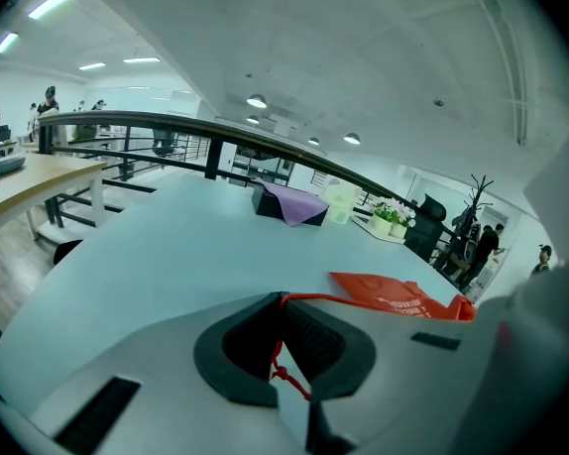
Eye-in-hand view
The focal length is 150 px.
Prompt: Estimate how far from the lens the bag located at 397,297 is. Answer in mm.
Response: 230mm or so.

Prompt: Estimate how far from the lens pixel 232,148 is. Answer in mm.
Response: 5570mm or so.

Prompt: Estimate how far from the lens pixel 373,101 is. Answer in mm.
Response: 2862mm or so.

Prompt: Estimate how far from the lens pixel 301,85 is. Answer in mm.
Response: 3105mm or so.

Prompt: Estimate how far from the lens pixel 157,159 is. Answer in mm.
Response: 595mm or so.

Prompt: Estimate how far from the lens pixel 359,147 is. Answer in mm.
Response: 4744mm or so.

